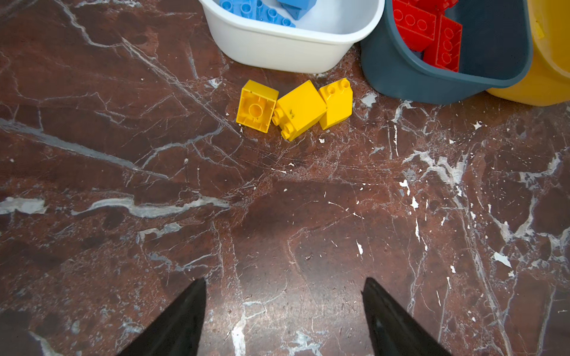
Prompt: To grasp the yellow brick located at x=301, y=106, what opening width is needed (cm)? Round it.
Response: 5 cm.

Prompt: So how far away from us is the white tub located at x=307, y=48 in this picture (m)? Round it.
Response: 0.17 m.

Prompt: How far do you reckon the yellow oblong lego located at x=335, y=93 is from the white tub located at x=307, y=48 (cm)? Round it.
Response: 4 cm.

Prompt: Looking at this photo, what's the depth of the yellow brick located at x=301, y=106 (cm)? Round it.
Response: 18 cm.

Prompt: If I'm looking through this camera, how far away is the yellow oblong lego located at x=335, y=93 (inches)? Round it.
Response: 7 in.

